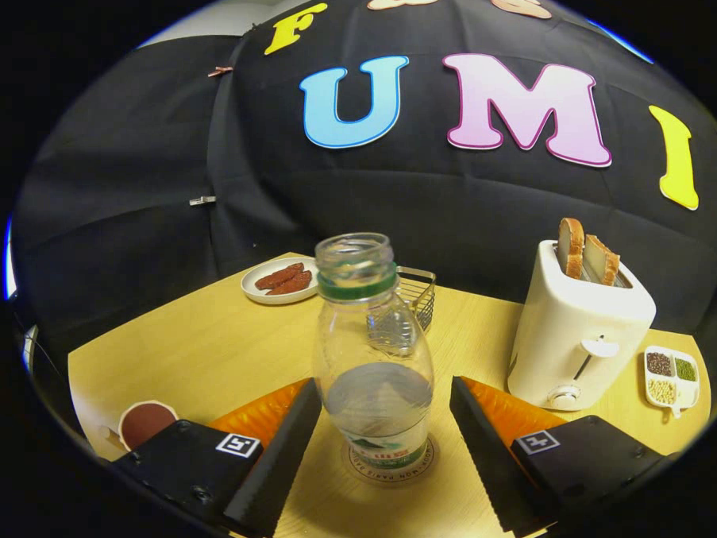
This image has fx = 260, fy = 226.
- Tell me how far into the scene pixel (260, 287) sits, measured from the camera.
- 0.531m
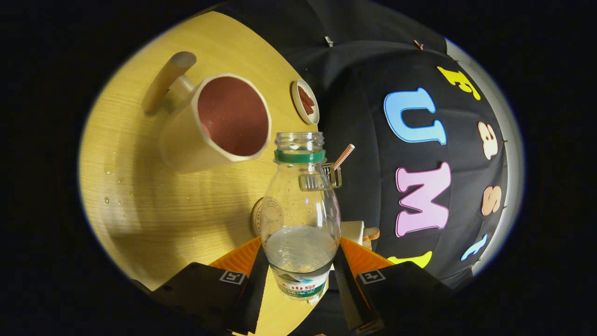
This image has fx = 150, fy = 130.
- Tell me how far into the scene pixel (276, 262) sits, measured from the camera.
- 0.094m
